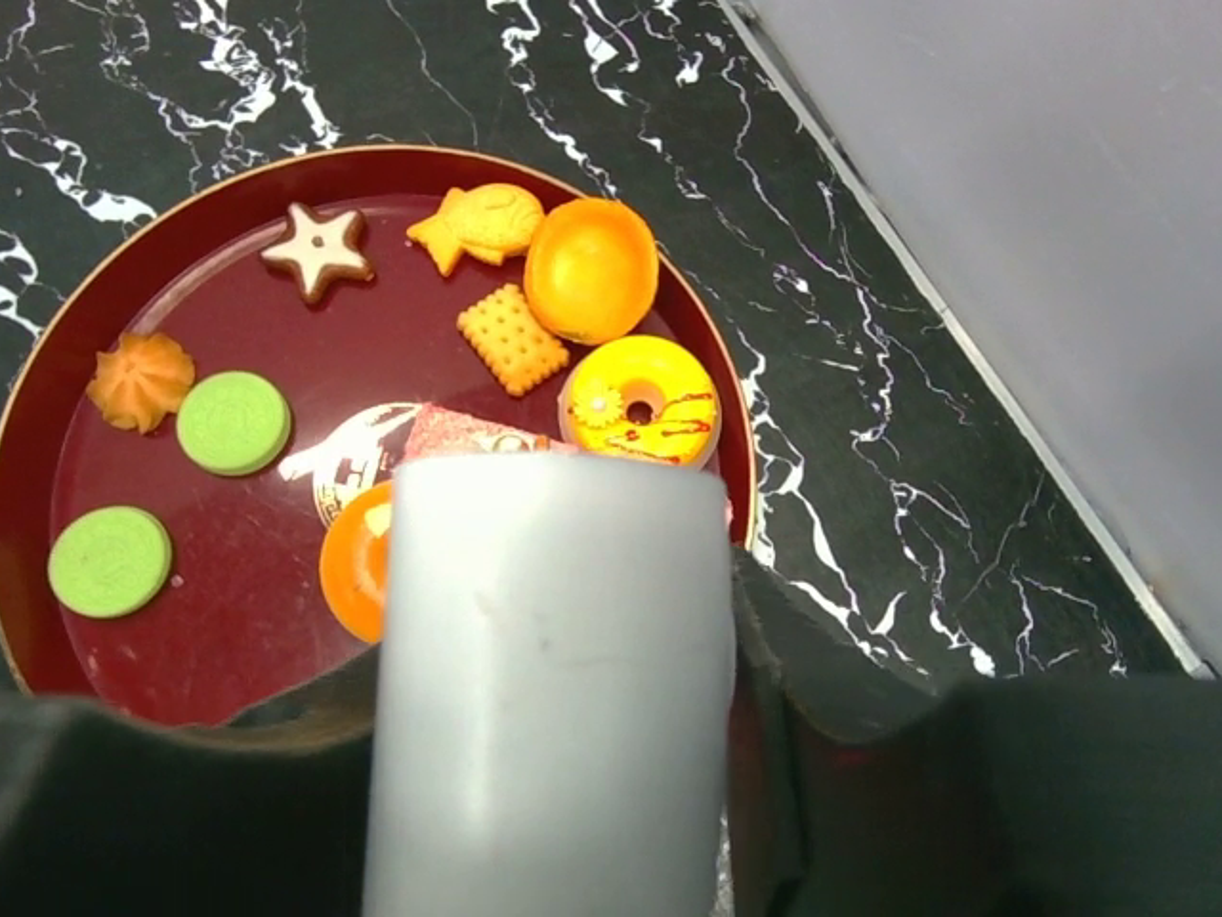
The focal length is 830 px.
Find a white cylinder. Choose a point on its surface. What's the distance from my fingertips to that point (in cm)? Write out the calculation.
Where the fingertips would meet: at (624, 565), depth ≈ 14.9 cm
White cylinder: at (556, 650), depth ≈ 8.4 cm
Forward = object depth − fingertip depth = 8.4 − 14.9 = -6.5 cm
Right of the fingertips ≈ -0.3 cm
Down from the fingertips ≈ 0.1 cm
Distance = √(forward² + right² + down²) = √((-6.5)² + (-0.3)² + 0.1²) = 6.5 cm
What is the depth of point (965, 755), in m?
0.039
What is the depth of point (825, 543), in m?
0.373
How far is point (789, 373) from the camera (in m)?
0.393
